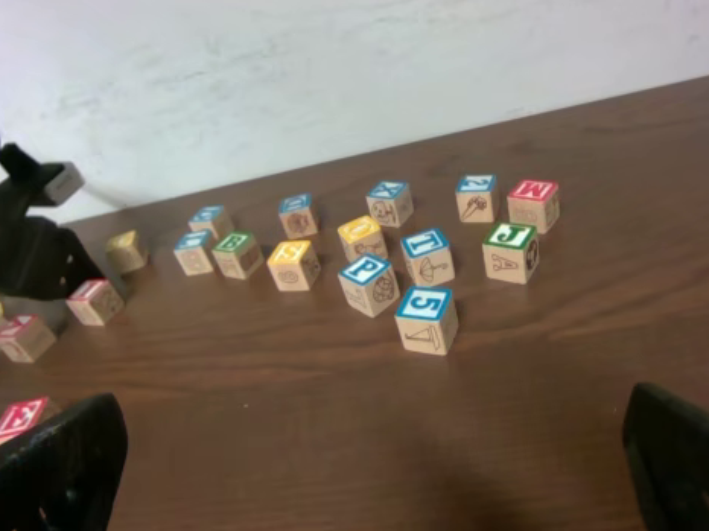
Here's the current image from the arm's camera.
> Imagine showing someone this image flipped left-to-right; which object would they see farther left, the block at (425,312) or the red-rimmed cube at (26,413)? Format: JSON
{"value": "the block"}
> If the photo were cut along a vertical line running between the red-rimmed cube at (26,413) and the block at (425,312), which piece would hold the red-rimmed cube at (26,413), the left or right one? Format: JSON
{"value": "left"}
